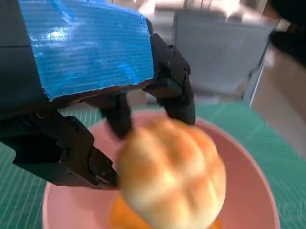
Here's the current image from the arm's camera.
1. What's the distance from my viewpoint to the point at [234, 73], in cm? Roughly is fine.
102 centimetres
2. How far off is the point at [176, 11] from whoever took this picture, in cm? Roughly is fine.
110 centimetres
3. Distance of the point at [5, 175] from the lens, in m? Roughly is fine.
0.27 metres
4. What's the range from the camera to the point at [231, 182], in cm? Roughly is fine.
21 centimetres
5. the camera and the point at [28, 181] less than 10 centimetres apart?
no
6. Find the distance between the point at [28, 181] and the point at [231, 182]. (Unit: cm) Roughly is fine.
27 centimetres
